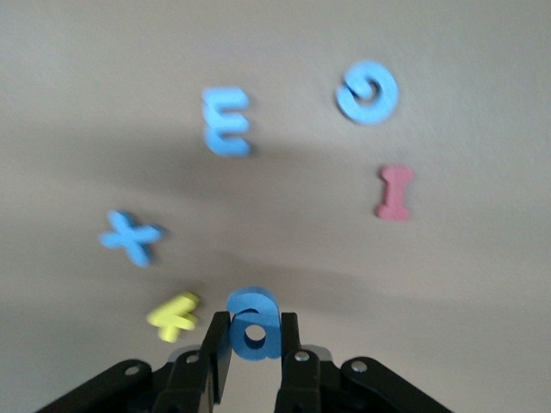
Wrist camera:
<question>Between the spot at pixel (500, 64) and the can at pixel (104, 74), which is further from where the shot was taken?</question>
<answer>Not in the image.</answer>
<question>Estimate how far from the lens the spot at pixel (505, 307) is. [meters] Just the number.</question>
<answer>0.212</answer>
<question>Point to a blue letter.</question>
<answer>(254, 306)</answer>
